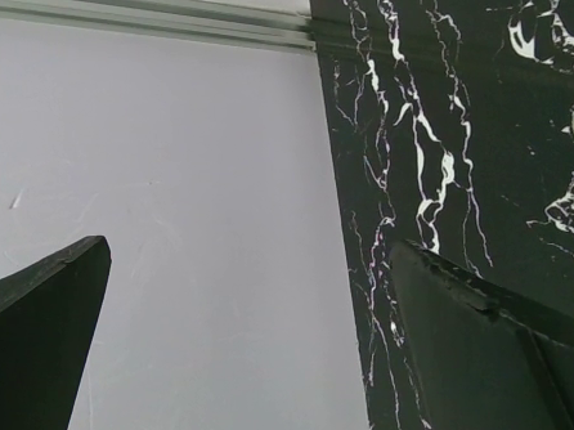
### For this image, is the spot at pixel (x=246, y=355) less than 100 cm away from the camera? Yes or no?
yes

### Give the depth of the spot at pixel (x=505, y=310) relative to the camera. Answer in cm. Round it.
Close to 10 cm.

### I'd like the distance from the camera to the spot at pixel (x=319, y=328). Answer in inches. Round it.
20 in or so.

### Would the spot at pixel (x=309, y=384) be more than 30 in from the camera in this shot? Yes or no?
no

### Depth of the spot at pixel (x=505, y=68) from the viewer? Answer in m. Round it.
The camera is 0.29 m from the spot at pixel (x=505, y=68).

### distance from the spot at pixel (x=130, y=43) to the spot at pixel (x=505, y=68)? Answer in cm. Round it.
They're about 35 cm apart.

